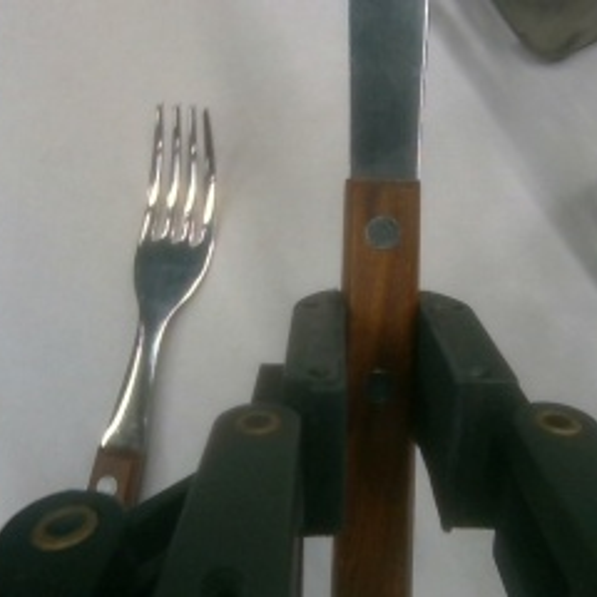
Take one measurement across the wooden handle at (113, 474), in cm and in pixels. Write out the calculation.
Real span: about 1.4 cm
Edge pixels: (94, 471), (140, 480)
Span in pixels = sqrt((140 - 94)^2 + (480 - 471)^2) = 47 px
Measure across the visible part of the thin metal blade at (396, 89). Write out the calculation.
Real span: about 1.1 cm
Edge pixels: (351, 89), (421, 89)
Span in pixels = 421 - 351 = 70 px
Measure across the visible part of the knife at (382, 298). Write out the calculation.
Real span: about 1.1 cm
Edge pixels: (346, 297), (416, 299)
Span in pixels = sqrt((416 - 346)^2 + (299 - 297)^2) = 70 px
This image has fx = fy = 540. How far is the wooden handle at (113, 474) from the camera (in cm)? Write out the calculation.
Distance from the camera = focal length * real span / span in pixels = 540 * 1.4 / 47 = 16.1 cm
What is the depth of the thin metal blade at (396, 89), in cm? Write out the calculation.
Distance from the camera = focal length * real span / span in pixels = 540 * 1.1 / 70 = 8.5 cm
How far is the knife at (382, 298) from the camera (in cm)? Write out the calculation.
Distance from the camera = focal length * real span / span in pixels = 540 * 1.1 / 70 = 8.5 cm
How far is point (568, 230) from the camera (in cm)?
17.6
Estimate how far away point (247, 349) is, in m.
0.169
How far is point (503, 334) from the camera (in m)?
0.168
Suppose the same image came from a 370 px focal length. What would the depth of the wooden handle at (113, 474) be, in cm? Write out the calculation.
Distance from the camera = focal length * real span / span in pixels = 370 * 1.4 / 47 = 11.0 cm
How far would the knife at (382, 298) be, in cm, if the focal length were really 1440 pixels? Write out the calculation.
Distance from the camera = focal length * real span / span in pixels = 1440 * 1.1 / 70 = 22.6 cm
